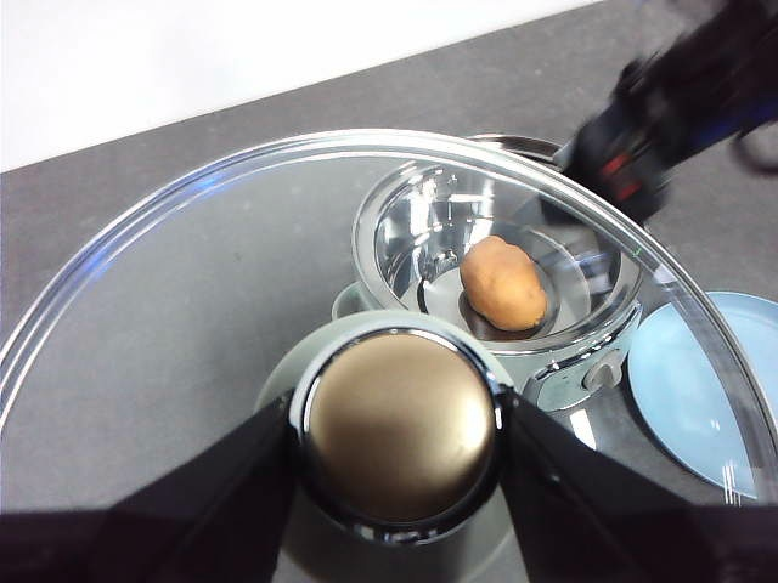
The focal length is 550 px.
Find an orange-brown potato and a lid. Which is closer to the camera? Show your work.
Orange-brown potato: at (501, 282), depth ≈ 46.3 cm
Lid: at (144, 352), depth ≈ 57.2 cm
Comparison: 46.3 < 57.2
Closer: orange-brown potato
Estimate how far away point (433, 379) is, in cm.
10.9
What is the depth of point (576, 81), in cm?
79.9
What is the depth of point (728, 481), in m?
0.452
